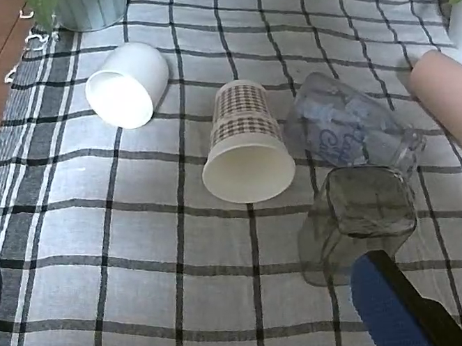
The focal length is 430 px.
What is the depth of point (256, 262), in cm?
33.0
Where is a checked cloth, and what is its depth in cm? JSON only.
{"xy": [168, 308], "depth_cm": 30.7}
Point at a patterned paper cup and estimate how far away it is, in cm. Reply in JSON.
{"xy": [247, 141], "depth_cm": 32.5}
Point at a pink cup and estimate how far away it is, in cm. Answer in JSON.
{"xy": [456, 98], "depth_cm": 38.2}
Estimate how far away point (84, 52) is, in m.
0.509
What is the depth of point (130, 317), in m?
0.302
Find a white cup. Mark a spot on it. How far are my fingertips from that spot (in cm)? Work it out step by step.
Where the fingertips would meet: pixel (175, 244), depth ≈ 13.1 cm
White cup: pixel (126, 85), depth ≈ 38.9 cm
Forward = object depth - fingertip depth = 38.9 - 13.1 = 25.8 cm
Right of the fingertips ≈ -4.5 cm
Down from the fingertips ≈ -7.8 cm
Straight-line distance = sqrt(forward^2 + right^2 + down^2) = sqrt(25.8^2 + (-4.5)^2 + (-7.8)^2) = 27.3 cm
